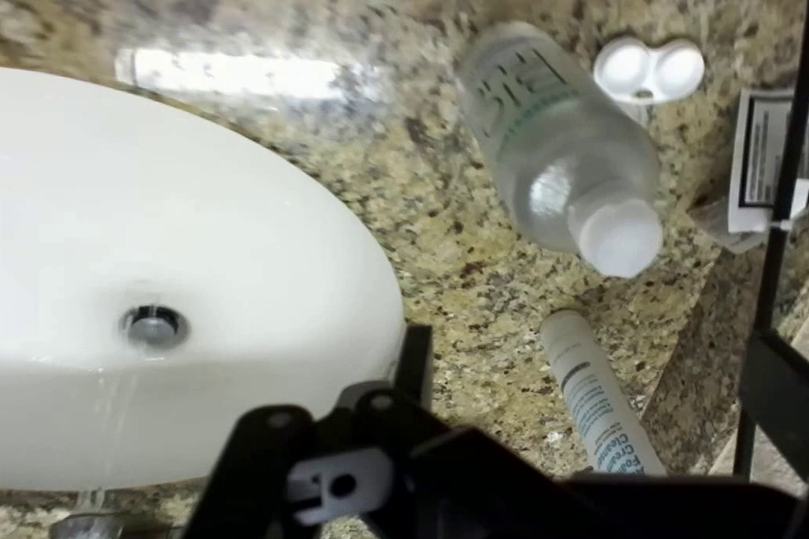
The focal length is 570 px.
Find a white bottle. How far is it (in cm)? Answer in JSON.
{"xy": [568, 150], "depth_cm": 19.8}
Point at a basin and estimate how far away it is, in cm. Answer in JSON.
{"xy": [160, 224], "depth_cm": 32.1}
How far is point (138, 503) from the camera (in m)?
0.463
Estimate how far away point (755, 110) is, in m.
0.346
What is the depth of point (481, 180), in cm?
34.3
